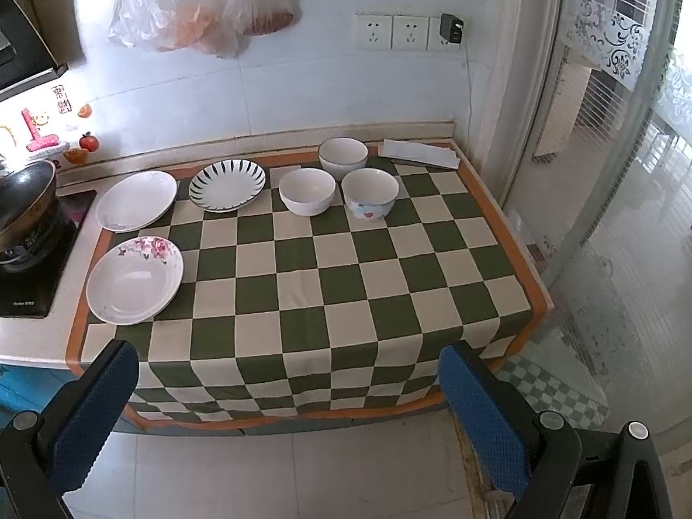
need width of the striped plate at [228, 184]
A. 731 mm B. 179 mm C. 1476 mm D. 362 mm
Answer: B
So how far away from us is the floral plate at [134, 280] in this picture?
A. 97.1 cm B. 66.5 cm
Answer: B
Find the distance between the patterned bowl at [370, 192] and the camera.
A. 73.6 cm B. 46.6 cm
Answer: A
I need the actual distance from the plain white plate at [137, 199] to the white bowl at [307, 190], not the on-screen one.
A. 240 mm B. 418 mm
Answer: B
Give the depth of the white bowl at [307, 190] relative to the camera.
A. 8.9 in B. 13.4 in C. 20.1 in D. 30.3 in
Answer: D
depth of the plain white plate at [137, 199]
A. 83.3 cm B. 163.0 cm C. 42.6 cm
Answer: A
